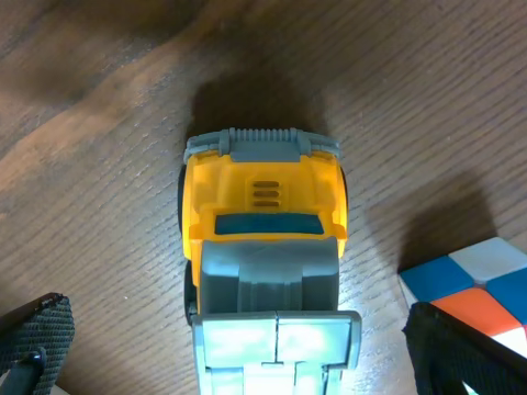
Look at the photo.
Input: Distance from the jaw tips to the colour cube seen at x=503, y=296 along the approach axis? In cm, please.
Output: The gripper's remaining advance to be level with the colour cube seen at x=503, y=296 is 3.7 cm.
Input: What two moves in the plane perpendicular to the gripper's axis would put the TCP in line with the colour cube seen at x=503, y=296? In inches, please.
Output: To line the gripper up with the colour cube seen at x=503, y=296 in its own frame, it should move 4.1 in to the right and 0.8 in down.
